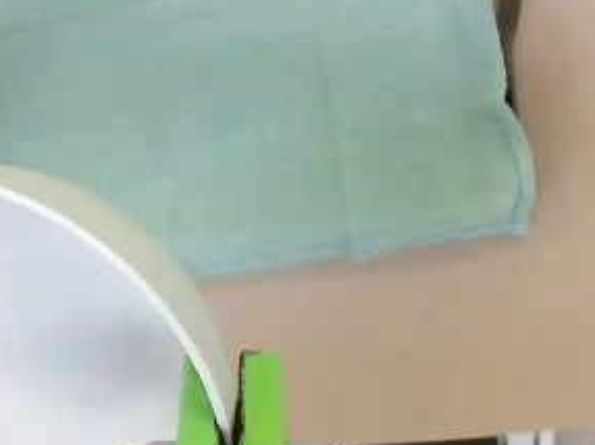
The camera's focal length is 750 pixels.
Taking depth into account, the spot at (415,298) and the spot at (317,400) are 3.8 inches apart.
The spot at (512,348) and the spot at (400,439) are 3.9 inches apart.
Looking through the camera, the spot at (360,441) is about 19.6 inches away.
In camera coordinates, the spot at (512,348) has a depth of 18.3 inches.
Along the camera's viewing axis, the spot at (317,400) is 19.5 inches out.
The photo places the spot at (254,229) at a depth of 17.5 inches.
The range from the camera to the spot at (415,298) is 18.3 inches.
